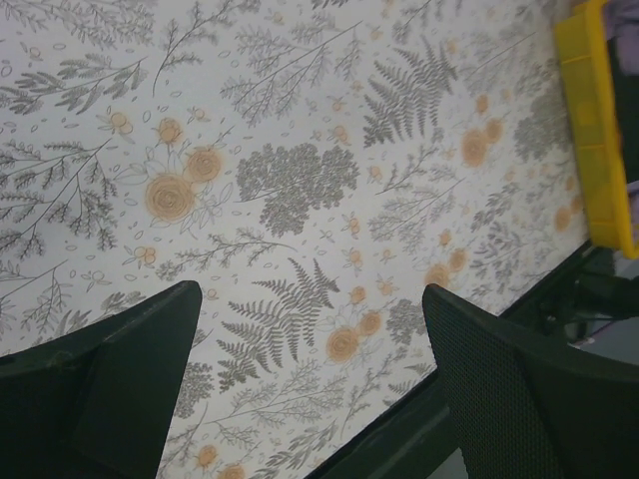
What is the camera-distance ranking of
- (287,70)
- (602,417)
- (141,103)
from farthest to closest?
(287,70) → (141,103) → (602,417)

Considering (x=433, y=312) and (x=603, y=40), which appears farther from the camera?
(x=603, y=40)

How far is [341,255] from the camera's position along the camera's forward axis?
0.418 meters

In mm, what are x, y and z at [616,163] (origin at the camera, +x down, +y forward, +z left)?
(-109, 529, -417)

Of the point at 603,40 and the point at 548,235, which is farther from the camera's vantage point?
the point at 548,235

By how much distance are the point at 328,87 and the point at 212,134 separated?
0.128 m

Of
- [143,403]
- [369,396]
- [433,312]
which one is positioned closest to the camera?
[143,403]

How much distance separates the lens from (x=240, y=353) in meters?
0.379

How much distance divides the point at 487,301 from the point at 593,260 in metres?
0.242

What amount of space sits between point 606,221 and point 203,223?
593 mm

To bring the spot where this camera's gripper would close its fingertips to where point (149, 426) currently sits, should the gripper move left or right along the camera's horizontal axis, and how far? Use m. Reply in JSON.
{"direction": "left", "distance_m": 0.043}

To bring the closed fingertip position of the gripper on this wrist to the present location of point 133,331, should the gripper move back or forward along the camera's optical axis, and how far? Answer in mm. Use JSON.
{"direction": "back", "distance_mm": 53}

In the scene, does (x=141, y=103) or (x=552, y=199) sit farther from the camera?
(x=552, y=199)

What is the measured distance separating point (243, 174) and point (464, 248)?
30.4 cm

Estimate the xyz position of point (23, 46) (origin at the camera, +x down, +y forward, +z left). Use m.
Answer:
(-0.139, 0.274, 0.204)

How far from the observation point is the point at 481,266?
0.521 meters

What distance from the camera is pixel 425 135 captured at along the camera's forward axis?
44.9 cm

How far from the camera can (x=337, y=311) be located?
42.5 centimetres

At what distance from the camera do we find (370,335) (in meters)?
0.450

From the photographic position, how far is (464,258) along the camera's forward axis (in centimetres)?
50.3

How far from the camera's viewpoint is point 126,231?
0.320 metres

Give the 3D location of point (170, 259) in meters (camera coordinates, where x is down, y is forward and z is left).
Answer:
(0.015, 0.338, 0.122)

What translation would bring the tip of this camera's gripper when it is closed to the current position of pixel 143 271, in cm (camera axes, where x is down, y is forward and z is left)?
(0.6, 18.0, 14.1)

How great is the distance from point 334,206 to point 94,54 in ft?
0.800

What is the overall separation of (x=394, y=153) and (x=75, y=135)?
0.305 metres

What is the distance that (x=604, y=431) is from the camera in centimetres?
5.7

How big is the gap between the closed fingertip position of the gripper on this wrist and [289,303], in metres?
0.251
